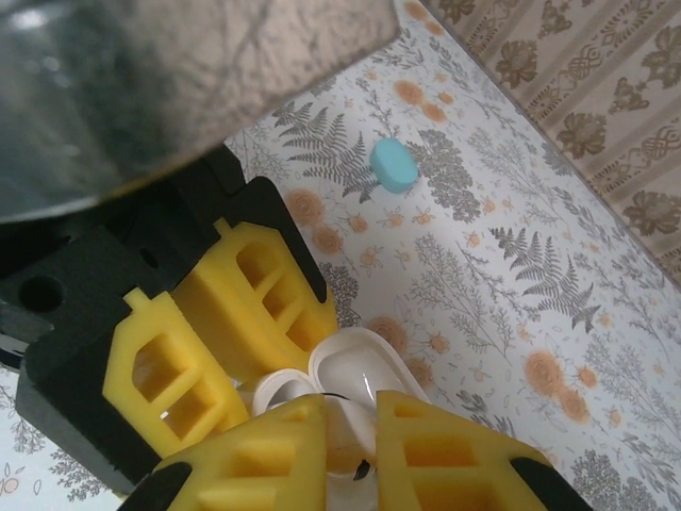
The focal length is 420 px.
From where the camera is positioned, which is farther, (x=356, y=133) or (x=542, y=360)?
(x=356, y=133)

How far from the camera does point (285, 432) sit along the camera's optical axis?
0.072 metres

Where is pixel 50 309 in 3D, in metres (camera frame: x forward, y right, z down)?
(0.067, -0.048, 0.009)

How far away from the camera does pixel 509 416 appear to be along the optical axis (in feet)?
1.251

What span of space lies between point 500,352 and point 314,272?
1.147 ft

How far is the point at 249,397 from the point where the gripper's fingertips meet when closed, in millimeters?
24

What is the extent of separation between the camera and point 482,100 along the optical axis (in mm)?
577

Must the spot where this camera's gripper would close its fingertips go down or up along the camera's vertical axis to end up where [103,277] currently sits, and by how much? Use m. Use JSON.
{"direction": "up", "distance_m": 0.032}

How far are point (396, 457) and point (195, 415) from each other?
0.045m

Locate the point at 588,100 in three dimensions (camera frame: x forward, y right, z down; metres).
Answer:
(0.559, 0.334, -0.210)

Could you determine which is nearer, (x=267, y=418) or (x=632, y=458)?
(x=267, y=418)

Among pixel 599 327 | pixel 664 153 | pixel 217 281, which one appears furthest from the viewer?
pixel 664 153

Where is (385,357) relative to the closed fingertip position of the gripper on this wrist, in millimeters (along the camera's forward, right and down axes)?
(11, 9, -10)

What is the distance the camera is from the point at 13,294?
63 mm

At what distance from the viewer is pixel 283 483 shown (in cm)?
5.8

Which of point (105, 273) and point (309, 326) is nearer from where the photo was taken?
point (105, 273)

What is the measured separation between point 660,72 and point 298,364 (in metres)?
0.597

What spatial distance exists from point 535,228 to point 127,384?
0.510m

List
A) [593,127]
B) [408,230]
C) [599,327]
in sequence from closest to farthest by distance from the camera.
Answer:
[408,230] → [599,327] → [593,127]

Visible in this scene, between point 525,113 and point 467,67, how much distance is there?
113mm

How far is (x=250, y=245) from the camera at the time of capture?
9.8 centimetres

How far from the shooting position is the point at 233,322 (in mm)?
98

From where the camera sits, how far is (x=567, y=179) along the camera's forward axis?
563 millimetres

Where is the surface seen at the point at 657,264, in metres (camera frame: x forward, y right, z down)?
(0.577, 0.440, 0.013)

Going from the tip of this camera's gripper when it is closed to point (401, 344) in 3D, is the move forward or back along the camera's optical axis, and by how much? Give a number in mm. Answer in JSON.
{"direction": "forward", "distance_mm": 285}

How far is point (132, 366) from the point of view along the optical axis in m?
0.073

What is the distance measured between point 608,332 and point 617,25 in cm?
37.1
